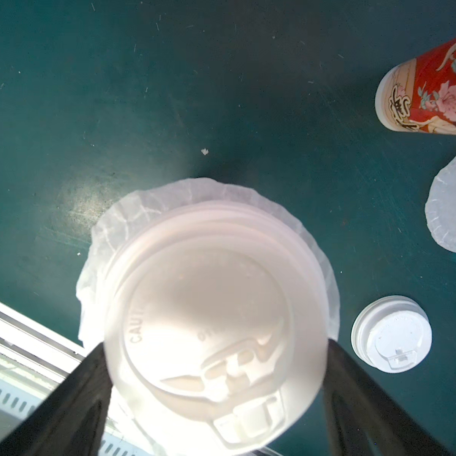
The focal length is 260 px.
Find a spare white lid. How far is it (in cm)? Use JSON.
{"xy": [392, 333], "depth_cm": 30.3}
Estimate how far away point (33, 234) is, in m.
0.274
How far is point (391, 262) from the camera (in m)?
0.300
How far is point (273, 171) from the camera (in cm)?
27.0
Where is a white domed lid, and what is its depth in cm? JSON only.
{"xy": [200, 307], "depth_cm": 8.8}
